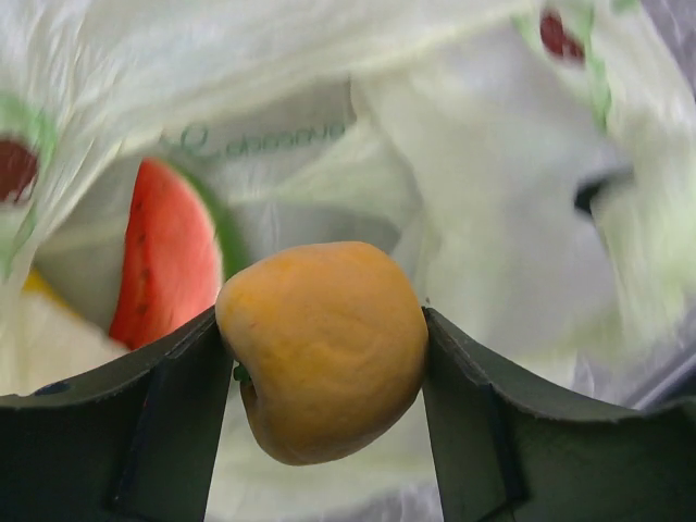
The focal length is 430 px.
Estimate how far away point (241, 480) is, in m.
0.26
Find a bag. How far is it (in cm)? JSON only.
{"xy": [431, 131], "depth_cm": 27.6}
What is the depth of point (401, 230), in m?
0.27
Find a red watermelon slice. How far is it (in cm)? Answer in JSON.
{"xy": [185, 247], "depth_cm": 21.2}
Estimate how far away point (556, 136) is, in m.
0.30
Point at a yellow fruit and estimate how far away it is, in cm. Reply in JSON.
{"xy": [322, 321], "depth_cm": 11.3}
